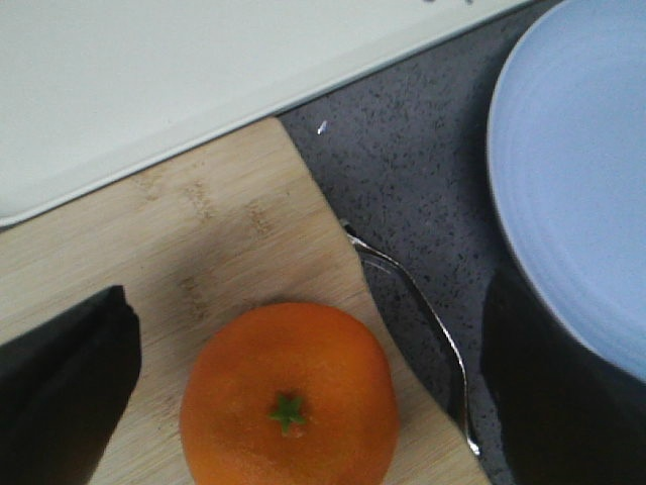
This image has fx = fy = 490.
Operator: how far away is point <576, 430> from the camera in this shot
Robot: about 7.4 centimeters
Operator: I'm checking: point <100, 126> further than 17 centimeters from the camera?
Robot: yes
Operator: Looking at this photo, is point <332, 46> farther from the camera than point <147, 384>?
Robot: yes
